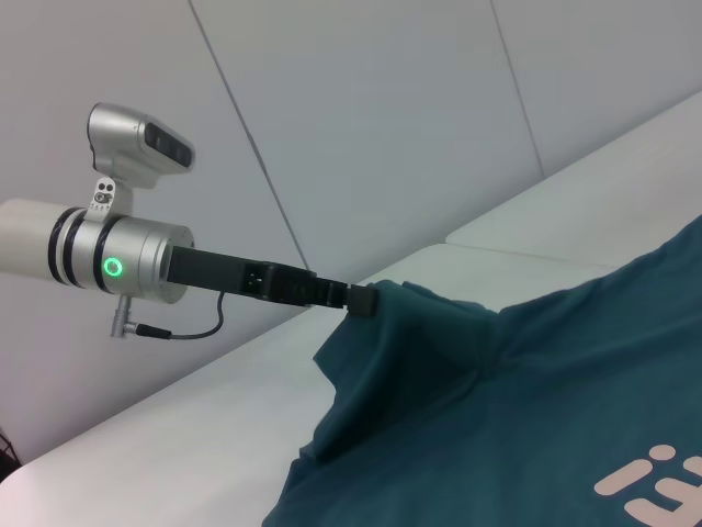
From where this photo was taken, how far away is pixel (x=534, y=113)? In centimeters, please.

97.6 centimeters.

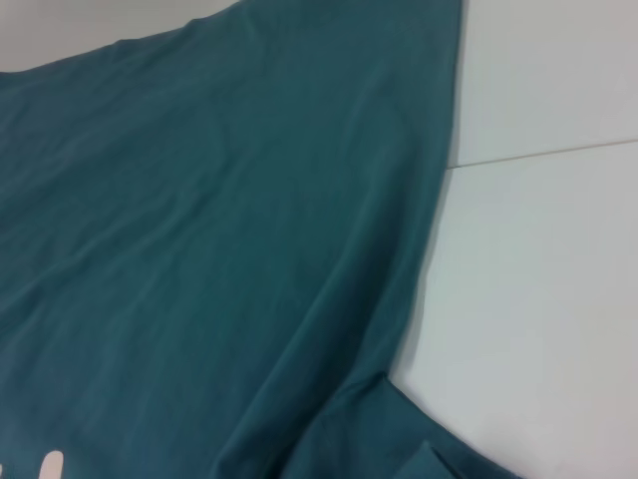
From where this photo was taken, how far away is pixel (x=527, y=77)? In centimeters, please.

37.7 centimeters.

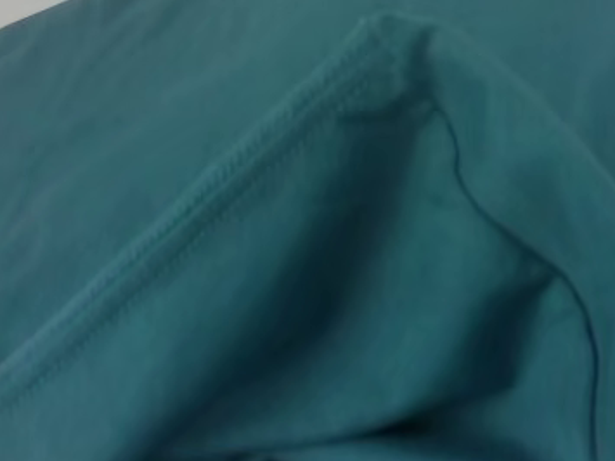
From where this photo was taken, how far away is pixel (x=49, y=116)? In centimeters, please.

53.9 centimeters.

